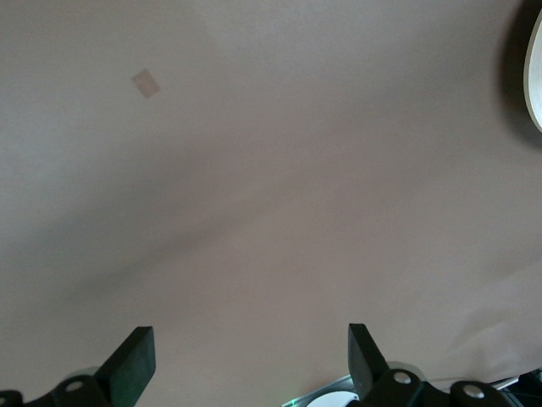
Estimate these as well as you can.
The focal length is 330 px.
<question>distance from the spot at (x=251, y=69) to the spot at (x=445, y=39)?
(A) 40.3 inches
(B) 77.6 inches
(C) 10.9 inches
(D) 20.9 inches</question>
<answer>C</answer>
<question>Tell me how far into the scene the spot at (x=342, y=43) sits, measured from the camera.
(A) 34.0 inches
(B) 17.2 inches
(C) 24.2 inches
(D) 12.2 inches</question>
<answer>B</answer>
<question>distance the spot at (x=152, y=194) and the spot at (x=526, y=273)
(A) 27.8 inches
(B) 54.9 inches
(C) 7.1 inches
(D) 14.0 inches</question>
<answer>A</answer>
